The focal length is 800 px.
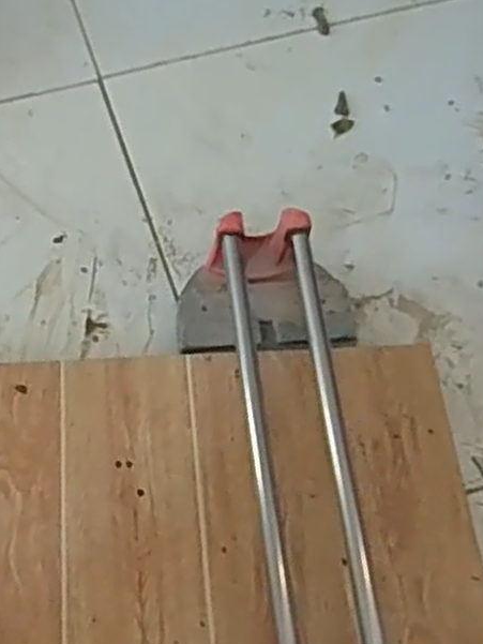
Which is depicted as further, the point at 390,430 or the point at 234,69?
the point at 234,69

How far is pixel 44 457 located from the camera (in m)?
0.599

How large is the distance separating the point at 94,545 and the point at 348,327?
27.2cm

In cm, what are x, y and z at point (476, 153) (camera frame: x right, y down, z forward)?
(22.4, -16.4, 81.7)

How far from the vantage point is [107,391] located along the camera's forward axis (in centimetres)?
62.9

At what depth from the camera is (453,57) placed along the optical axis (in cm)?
87.6

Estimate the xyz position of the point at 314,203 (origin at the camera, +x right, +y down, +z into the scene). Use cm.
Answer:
(6.5, -11.2, 77.1)

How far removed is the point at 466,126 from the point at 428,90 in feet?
0.185

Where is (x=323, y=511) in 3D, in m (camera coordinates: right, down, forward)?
(0.058, 0.139, 0.603)

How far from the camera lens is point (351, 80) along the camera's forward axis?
84.4cm

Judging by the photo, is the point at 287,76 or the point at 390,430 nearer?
the point at 390,430

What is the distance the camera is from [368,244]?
0.756 metres

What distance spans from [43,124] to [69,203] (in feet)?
0.332

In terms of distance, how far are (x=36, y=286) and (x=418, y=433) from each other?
34.3 centimetres

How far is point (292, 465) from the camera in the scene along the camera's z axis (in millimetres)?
620

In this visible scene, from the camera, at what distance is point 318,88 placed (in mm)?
837

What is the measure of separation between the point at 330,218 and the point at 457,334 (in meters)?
0.155

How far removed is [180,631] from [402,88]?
1.884 feet

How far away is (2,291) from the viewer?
69.3cm

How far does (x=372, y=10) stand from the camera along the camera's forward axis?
89.7 cm
